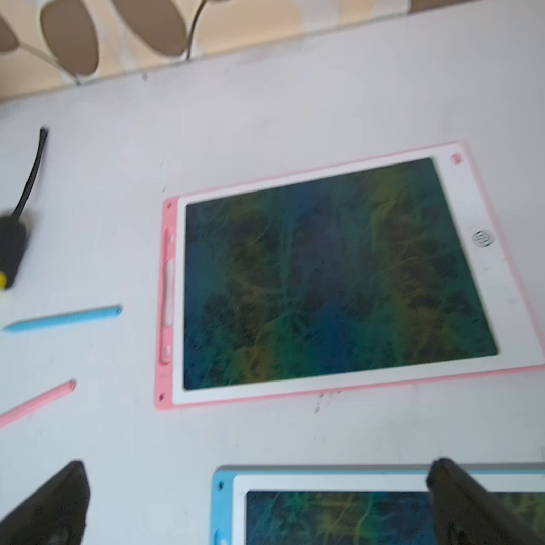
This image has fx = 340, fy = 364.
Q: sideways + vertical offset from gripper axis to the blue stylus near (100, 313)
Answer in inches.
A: left by 5.5 in / down by 2.8 in
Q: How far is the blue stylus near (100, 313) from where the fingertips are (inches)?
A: 10.2 in
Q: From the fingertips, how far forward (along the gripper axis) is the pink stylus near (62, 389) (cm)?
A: 16.1 cm
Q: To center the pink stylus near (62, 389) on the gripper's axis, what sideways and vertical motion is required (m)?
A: left by 0.163 m / down by 0.114 m
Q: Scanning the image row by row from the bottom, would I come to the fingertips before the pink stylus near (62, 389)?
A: yes
